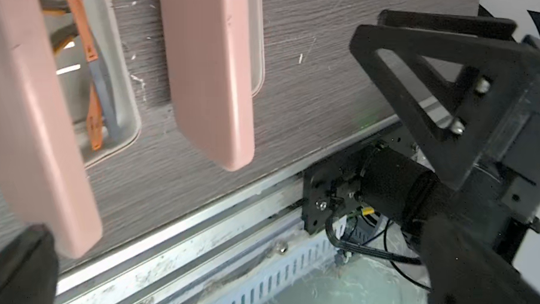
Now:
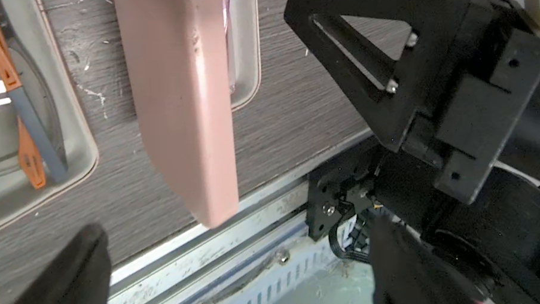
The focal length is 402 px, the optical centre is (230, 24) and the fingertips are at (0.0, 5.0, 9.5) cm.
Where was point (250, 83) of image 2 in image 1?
[256, 79]
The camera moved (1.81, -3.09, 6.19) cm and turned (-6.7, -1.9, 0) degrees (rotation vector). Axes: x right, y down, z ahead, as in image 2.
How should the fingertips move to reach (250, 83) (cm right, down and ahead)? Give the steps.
In image 1: (256, 79)
Lens distortion: small
With the camera's turn undone = (256, 79) rotated by (6.7, 1.9, 0) degrees = (269, 32)
Disparity in y = 32 − 83 = -51 px
Pixels from centre = 32 − 24 = 8 px
Depth = (focal length × move down − pixels from centre × move ahead) / disparity = (402 × (-3.09) − 8 × 6.19) / (-51) = (-1242.18 − 49.52) / (-51) = -1291.7 / (-51) = 25.3 cm
Right of the camera ≈ 1.3 cm
Down from the camera ≈ 3.5 cm
Offset = (right, down, depth) − fingertips = (1.3, 3.5, 25.3) − (0.0, 5.0, 9.5) = (1.3, -1.5, 15.8) cm
Between the fingers? no
